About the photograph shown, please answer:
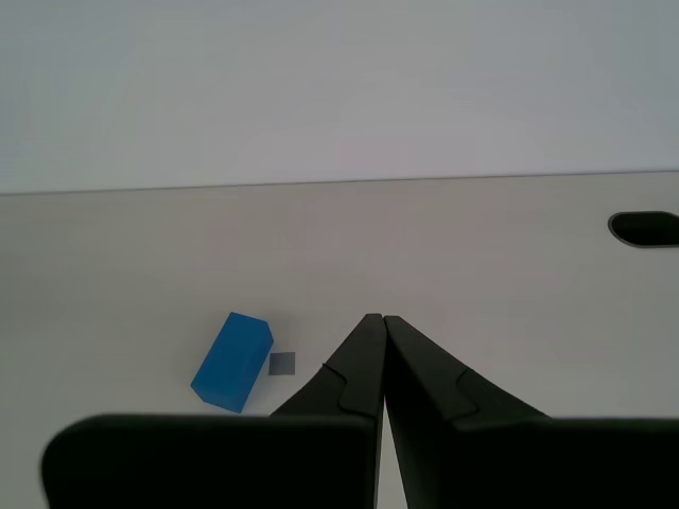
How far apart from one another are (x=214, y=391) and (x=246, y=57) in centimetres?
34.9

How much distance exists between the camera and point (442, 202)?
54.1 cm

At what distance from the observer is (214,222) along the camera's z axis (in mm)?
535

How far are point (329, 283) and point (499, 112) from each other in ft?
0.968

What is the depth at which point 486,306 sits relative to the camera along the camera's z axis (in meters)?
0.437

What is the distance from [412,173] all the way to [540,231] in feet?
0.599

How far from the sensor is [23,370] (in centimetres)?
41.2

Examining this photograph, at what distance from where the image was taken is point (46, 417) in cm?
38.1

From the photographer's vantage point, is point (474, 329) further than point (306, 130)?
No

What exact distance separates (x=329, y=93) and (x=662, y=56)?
0.373 meters

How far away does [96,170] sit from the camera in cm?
56.0

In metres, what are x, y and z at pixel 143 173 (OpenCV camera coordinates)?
(-0.280, -0.115, 0.564)

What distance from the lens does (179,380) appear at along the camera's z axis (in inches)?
15.75

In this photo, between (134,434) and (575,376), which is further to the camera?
(575,376)

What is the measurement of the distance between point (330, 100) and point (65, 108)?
320 mm

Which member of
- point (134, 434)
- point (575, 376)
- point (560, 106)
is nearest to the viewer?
point (134, 434)

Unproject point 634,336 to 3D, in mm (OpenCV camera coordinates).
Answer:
(290, 80, 407)

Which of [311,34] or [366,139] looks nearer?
[311,34]

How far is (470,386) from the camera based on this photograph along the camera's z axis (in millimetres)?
67

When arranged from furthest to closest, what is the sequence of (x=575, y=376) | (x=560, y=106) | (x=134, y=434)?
(x=560, y=106) → (x=575, y=376) → (x=134, y=434)

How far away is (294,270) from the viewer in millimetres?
480

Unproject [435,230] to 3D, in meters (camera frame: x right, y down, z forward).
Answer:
(0.111, -0.032, 0.509)

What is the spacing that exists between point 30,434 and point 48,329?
115mm
